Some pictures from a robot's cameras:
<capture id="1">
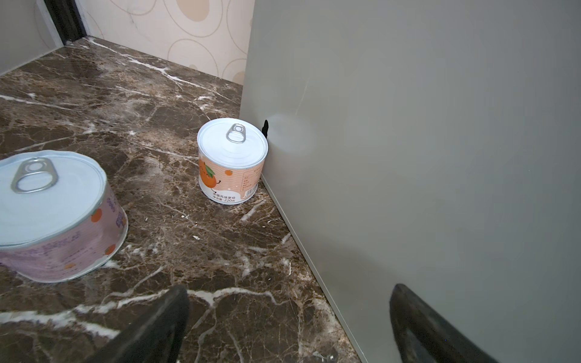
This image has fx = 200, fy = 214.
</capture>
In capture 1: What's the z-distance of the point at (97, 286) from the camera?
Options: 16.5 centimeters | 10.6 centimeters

16.5 centimeters

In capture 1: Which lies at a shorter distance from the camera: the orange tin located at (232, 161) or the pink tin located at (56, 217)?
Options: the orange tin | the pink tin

the pink tin

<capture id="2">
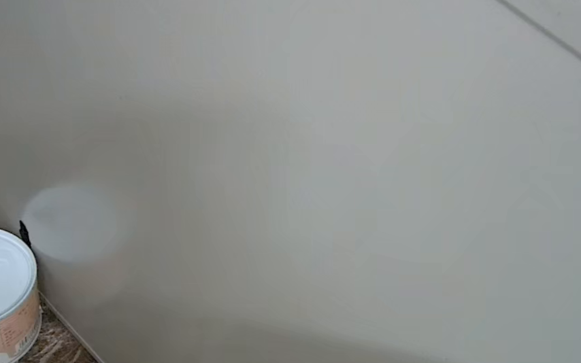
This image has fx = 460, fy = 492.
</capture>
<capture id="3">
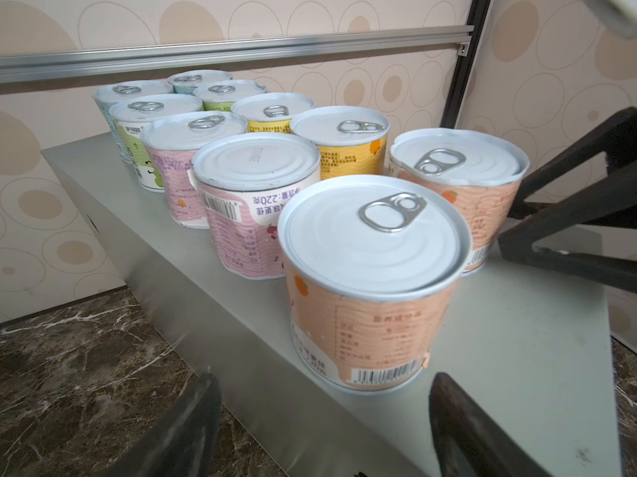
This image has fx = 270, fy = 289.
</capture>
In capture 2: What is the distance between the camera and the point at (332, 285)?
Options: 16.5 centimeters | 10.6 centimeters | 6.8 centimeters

16.5 centimeters

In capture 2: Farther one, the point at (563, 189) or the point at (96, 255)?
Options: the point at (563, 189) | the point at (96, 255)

the point at (96, 255)

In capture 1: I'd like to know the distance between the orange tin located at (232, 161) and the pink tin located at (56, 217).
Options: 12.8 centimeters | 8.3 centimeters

12.8 centimeters

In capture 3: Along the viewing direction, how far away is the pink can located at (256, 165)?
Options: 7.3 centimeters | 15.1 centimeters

15.1 centimeters

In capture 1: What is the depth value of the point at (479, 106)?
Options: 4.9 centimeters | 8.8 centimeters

8.8 centimeters

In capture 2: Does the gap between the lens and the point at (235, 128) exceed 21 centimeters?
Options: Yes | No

No

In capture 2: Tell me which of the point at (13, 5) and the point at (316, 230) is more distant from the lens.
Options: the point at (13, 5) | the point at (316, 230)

the point at (13, 5)

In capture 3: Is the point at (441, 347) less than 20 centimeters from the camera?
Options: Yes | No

Yes

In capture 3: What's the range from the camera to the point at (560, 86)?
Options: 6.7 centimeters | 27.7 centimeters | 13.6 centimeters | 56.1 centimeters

56.1 centimeters

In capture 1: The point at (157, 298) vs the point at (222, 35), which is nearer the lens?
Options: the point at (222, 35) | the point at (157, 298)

the point at (157, 298)

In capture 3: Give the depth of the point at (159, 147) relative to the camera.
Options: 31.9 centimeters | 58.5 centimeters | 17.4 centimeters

17.4 centimeters

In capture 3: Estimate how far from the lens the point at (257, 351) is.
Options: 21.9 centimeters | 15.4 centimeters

15.4 centimeters

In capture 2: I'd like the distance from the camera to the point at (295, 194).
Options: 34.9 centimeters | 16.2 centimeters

16.2 centimeters

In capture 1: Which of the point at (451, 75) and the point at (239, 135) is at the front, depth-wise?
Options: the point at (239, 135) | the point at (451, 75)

the point at (451, 75)

